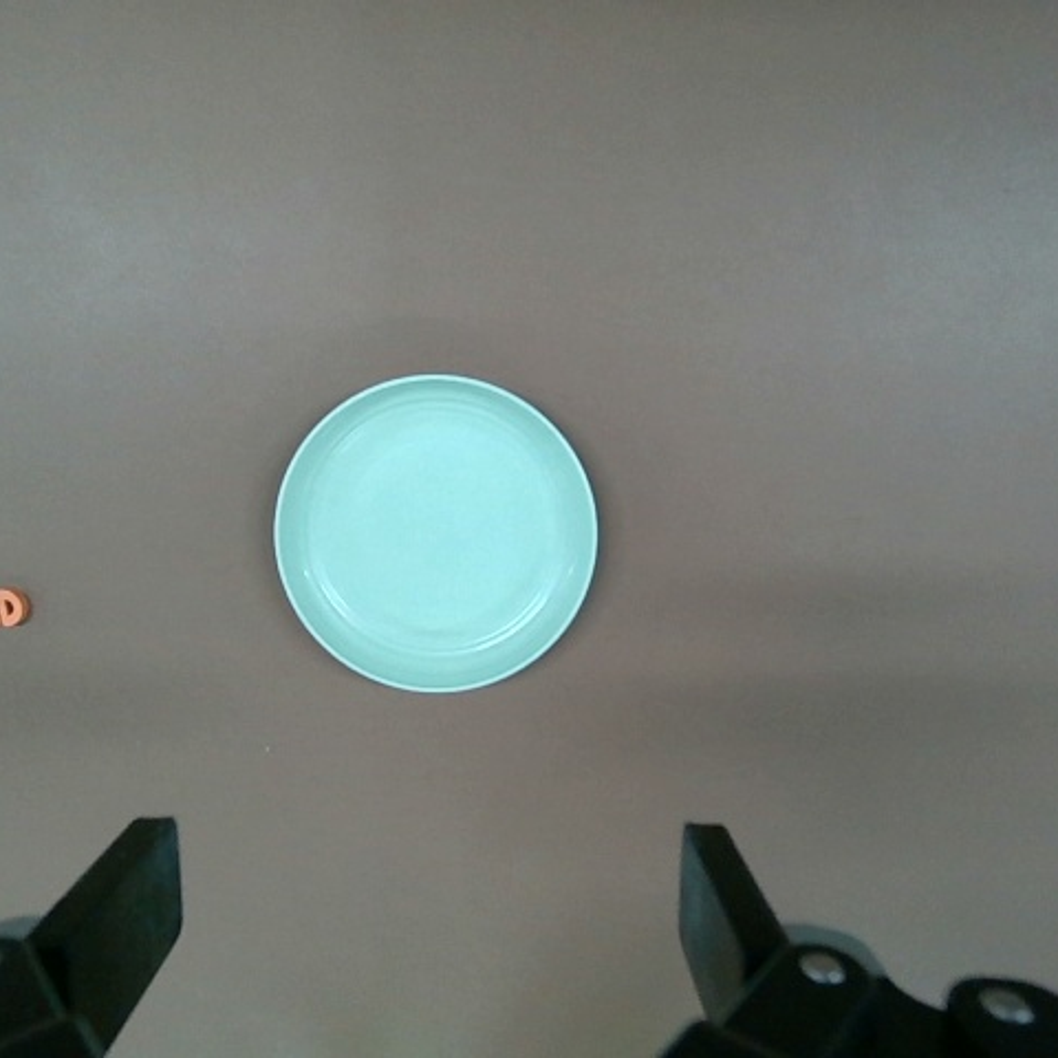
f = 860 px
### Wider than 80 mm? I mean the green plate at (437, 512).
yes

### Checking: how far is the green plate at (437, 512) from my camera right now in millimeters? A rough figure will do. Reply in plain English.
545 mm, roughly.

